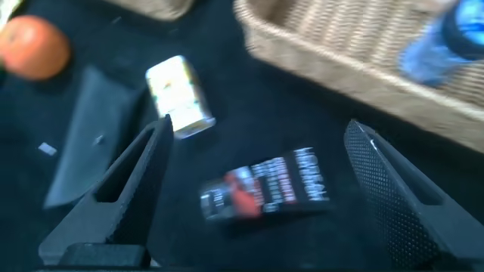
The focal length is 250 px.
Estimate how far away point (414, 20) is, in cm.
25.7
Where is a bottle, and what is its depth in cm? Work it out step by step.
Location: (448, 48)
Edges: (432, 23), (465, 63)
Size in pixels = sqrt((465 - 432)^2 + (63 - 23)^2) = 52 px
Actual size ≈ 4.0 cm
Depth = focal length * actual size / size in pixels = 250 * 4.0 / 52 = 19.2 cm
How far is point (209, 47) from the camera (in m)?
0.304
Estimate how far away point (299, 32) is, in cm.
28.2
